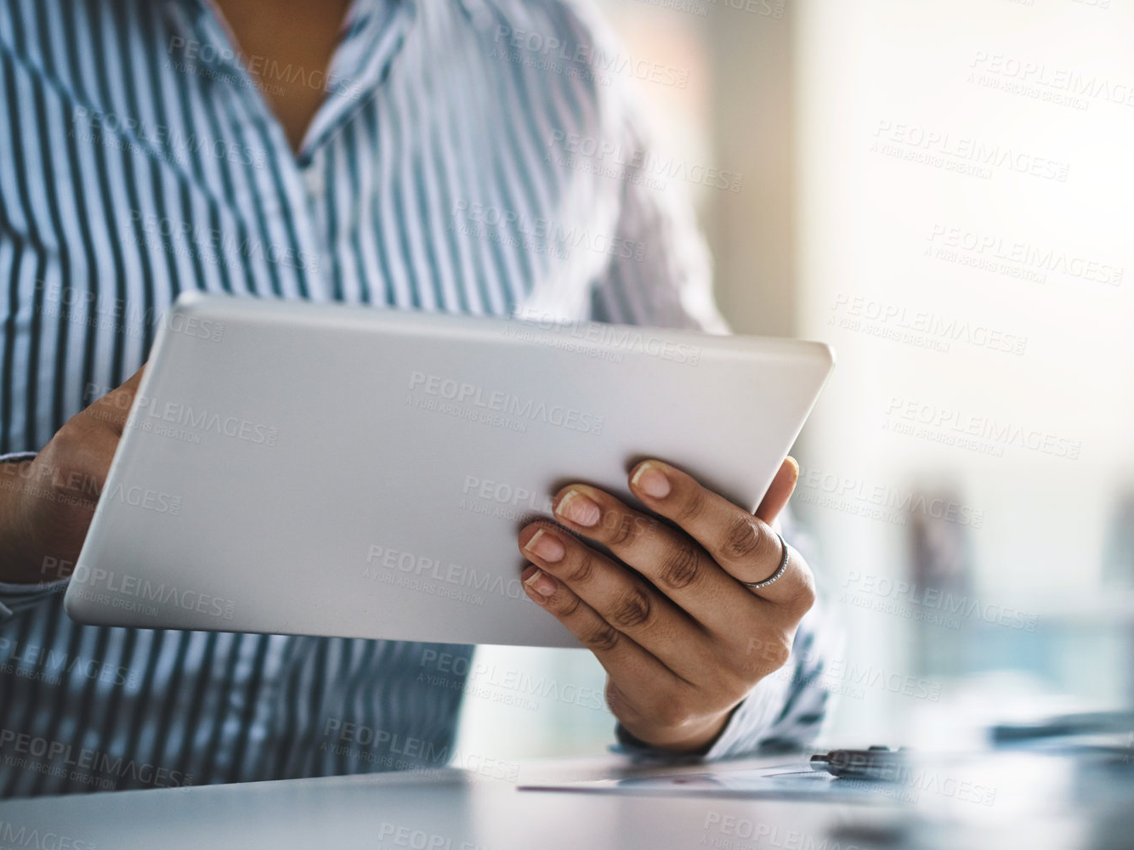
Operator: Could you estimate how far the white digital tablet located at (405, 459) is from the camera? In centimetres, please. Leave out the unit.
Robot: 39.9
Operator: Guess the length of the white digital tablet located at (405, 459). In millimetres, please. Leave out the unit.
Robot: 235
